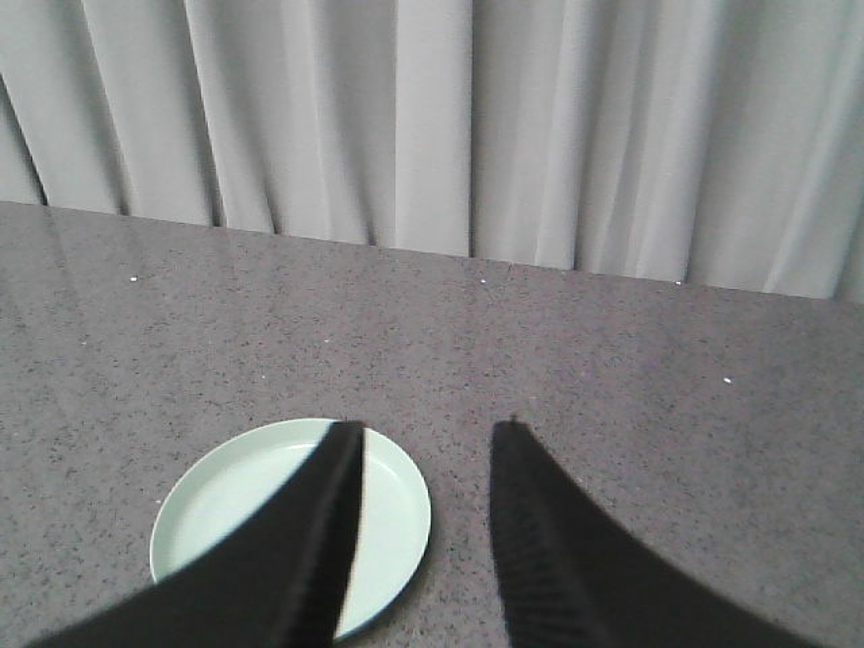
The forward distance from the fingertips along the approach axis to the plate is 29 centimeters.
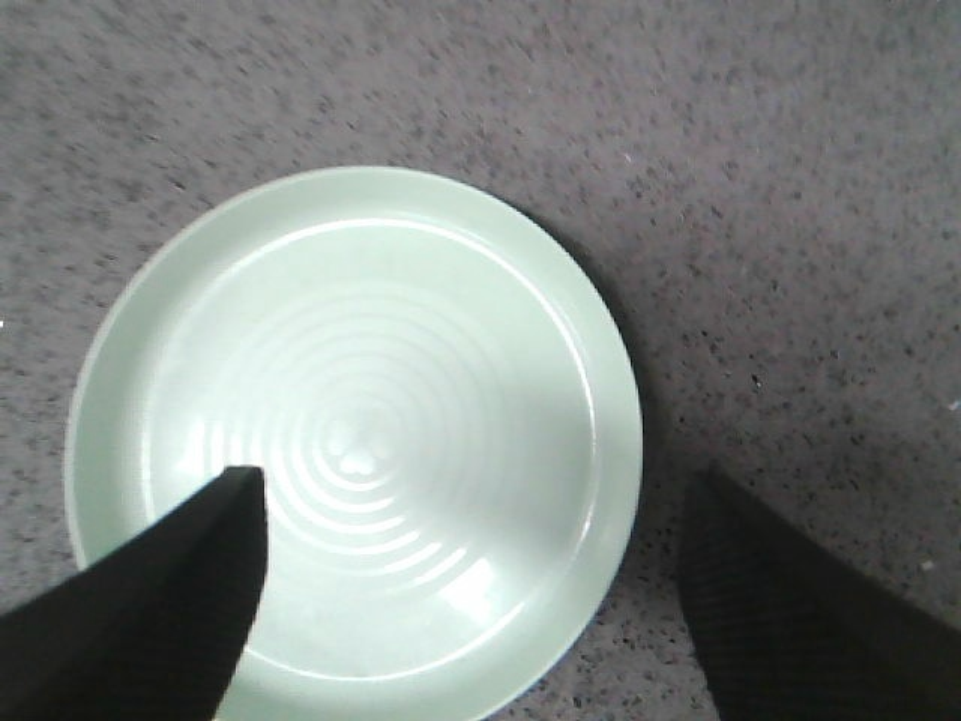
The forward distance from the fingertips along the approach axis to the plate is 14 centimeters.
